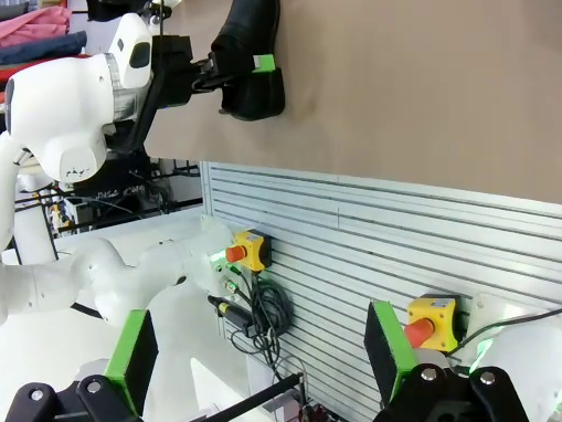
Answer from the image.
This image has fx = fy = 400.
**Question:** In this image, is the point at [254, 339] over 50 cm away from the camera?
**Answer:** yes

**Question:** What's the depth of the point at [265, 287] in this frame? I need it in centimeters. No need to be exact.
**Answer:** approximately 98 cm

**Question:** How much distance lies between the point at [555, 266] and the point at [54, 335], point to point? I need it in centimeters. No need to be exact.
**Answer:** approximately 125 cm

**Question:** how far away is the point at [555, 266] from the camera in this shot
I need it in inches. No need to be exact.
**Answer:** approximately 18 in

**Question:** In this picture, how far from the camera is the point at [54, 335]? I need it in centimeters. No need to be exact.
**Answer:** approximately 104 cm

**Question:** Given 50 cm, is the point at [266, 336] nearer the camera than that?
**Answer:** no

